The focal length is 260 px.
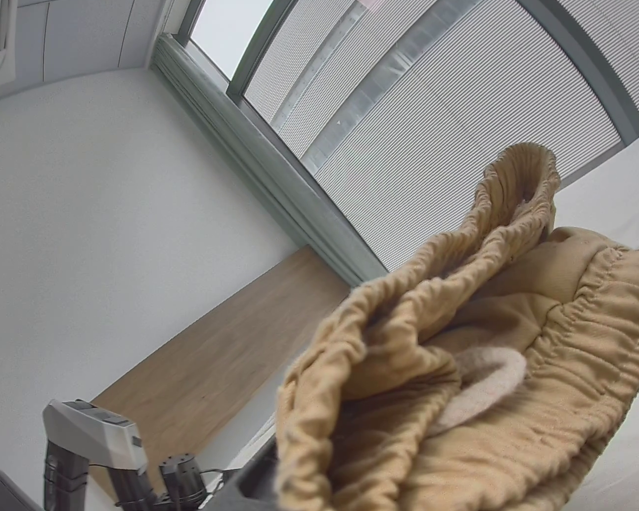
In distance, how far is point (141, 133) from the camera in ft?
4.422

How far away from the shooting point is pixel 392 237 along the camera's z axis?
139.0cm

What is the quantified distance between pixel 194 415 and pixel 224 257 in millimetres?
767

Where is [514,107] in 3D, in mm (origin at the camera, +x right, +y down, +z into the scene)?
(783, -628, 795)

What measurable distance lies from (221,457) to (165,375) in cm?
37.1

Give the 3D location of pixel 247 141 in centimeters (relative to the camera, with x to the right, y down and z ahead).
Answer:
(-42.6, -66.4, 141.9)

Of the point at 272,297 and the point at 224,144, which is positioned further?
the point at 224,144

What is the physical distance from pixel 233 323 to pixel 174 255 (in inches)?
17.59

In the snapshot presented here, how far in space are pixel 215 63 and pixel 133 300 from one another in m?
1.709

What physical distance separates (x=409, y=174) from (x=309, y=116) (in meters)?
0.662

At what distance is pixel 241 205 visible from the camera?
1536mm

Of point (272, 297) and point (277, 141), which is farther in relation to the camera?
point (277, 141)

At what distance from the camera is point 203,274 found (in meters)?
1.201

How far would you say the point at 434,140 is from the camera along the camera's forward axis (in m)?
1.054

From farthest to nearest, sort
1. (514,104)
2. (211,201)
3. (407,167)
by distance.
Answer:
(211,201)
(407,167)
(514,104)

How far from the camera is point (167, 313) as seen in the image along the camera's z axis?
3.352 ft

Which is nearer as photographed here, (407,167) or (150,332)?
(150,332)

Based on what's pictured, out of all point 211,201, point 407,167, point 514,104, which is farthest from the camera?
point 211,201

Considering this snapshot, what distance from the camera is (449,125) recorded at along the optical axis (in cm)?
98.7

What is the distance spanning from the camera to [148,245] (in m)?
1.112

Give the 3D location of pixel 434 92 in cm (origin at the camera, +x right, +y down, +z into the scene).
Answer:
(49.2, -73.2, 96.2)

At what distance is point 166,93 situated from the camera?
159.8 centimetres

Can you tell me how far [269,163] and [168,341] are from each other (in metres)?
1.035
